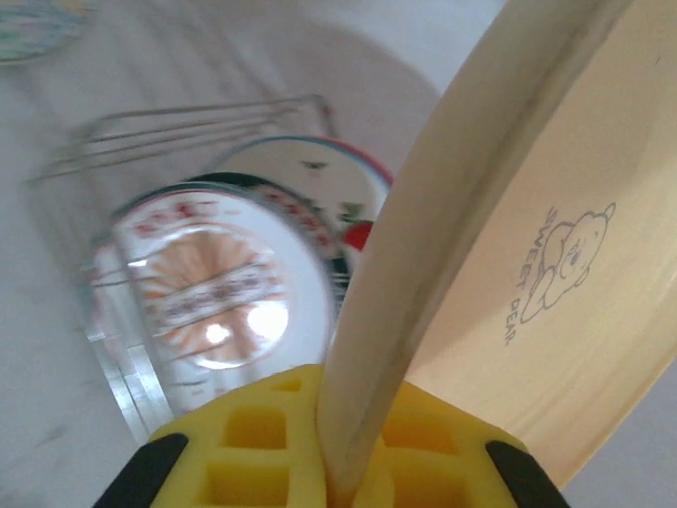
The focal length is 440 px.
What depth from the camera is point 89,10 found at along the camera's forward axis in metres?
0.345

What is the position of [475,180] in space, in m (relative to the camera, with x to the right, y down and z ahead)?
(0.015, -0.008, 0.048)

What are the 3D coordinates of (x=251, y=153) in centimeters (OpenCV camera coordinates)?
(-7.1, -8.1, 35.2)

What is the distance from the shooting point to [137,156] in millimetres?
375

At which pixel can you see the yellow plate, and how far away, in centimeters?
(613,357), 17.1 centimeters

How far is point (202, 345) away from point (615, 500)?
2.336 feet

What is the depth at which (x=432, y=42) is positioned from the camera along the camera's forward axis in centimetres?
46.0

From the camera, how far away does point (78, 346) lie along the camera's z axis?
0.311 m

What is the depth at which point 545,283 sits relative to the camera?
0.402 feet

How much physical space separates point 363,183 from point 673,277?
0.764 feet

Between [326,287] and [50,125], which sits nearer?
[326,287]

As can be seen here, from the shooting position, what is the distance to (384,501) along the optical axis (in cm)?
5.1

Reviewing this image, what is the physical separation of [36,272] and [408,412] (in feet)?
1.017

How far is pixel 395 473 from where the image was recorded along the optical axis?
0.187ft

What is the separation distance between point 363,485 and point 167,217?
0.266 m

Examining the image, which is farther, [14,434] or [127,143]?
[127,143]

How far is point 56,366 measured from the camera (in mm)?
296

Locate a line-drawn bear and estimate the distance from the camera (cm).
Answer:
[576, 255], 12.6 cm

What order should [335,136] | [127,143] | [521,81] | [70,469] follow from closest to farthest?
[521,81], [70,469], [127,143], [335,136]
